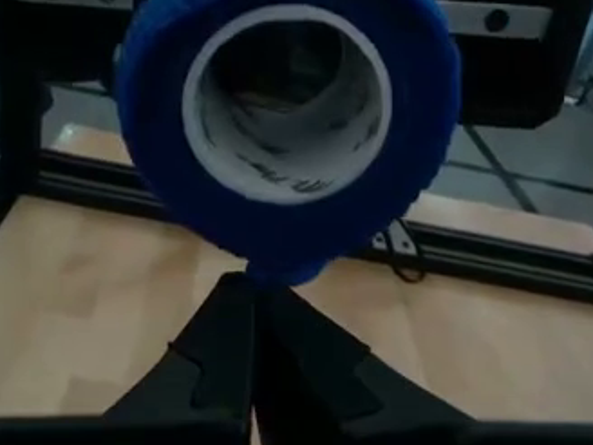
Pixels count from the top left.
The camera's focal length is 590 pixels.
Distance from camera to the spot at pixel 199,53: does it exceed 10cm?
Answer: no
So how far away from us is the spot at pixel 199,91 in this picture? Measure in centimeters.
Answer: Approximately 8.4cm.
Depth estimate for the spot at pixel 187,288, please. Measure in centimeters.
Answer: Looks like 55.8cm.
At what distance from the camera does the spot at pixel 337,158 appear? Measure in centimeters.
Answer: It's 9.4cm away.
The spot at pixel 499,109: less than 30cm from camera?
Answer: yes
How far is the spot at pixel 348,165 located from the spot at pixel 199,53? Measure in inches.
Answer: approx 1.1in
